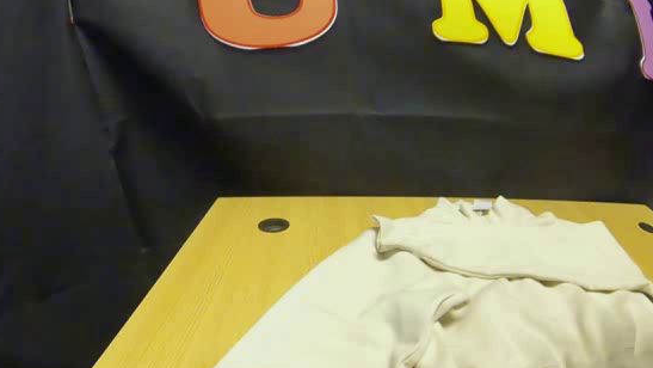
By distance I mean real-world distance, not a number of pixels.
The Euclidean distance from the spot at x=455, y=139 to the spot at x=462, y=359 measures 20.5 inches.
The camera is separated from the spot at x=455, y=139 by 28.6 inches.
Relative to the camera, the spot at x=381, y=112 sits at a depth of 28.4 inches.
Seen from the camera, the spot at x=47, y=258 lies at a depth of 23.7 inches.
